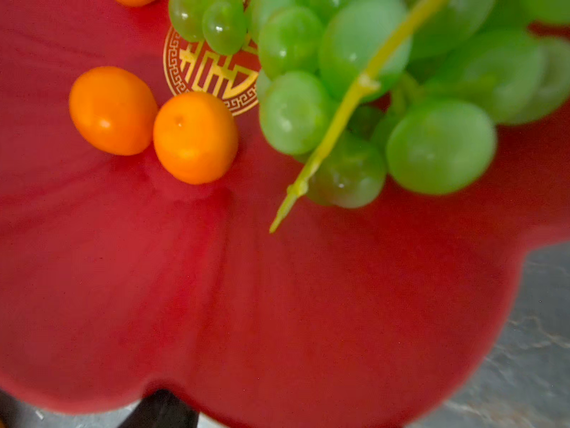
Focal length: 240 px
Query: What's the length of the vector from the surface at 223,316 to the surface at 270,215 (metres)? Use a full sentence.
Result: Measured in 3D, the distance from the surface at 223,316 to the surface at 270,215 is 0.042 m.
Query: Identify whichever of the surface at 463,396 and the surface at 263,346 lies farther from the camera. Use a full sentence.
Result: Comparing the surface at 263,346 and the surface at 463,396, the more distant object is the surface at 463,396.
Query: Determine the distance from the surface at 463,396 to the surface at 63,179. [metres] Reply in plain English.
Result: Straight-line distance, the surface at 463,396 to the surface at 63,179: 0.187 m.
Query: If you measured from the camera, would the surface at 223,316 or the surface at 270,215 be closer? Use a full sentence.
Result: In the comparison between the surface at 223,316 and the surface at 270,215, the closer to the camera is the surface at 223,316.
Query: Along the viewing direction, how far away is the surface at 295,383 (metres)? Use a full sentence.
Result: The distance from the camera to the surface at 295,383 is 0.063 m.
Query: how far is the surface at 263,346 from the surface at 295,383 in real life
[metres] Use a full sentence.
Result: The surface at 295,383 and the surface at 263,346 are 0.012 m apart.
